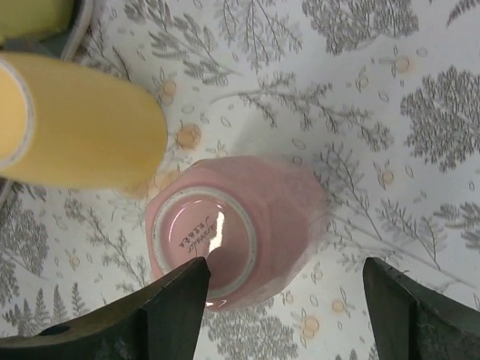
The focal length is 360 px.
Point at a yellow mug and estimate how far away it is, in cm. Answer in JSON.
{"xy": [77, 127], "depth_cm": 19.1}
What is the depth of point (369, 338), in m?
0.253
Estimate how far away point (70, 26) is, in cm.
25.9
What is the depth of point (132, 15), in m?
0.259
